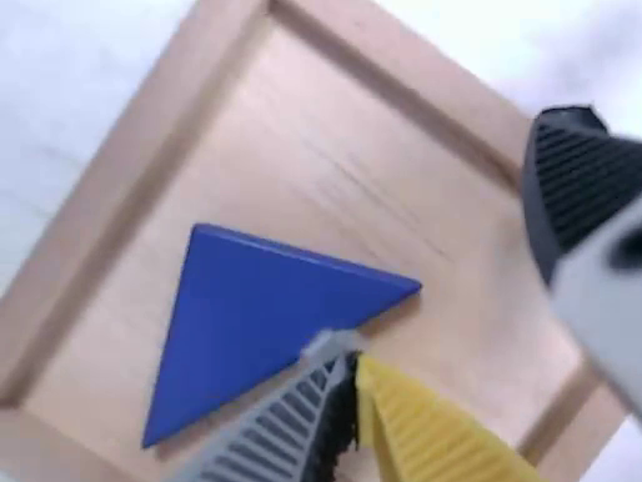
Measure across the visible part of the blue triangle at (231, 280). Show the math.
Real size ~ 3.4 cm
Edge pixels: (199, 225), (284, 369)
Apparent size = sqrt((284 - 199)**2 + (369 - 225)**2) = 167 px
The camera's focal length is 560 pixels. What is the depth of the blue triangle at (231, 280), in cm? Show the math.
Depth = focal length * real size / apparent size = 560 * 3.4 / 167 = 11.4 cm
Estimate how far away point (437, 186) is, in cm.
12.5
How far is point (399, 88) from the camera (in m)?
0.121
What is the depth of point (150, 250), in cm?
12.4
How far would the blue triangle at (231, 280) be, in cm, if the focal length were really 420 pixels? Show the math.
Depth = focal length * real size / apparent size = 420 * 3.4 / 167 = 8.6 cm
